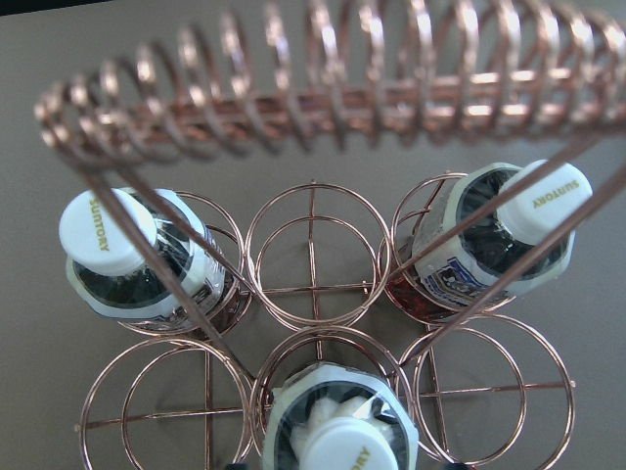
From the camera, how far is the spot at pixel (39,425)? Approx. 33.6 cm
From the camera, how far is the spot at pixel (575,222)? Approx. 13.6 cm
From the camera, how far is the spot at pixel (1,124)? Approx. 41.3 cm
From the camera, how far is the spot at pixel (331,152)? Approx. 41.3 cm
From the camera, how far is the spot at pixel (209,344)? Approx. 33.9 cm
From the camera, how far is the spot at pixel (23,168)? Approx. 40.0 cm
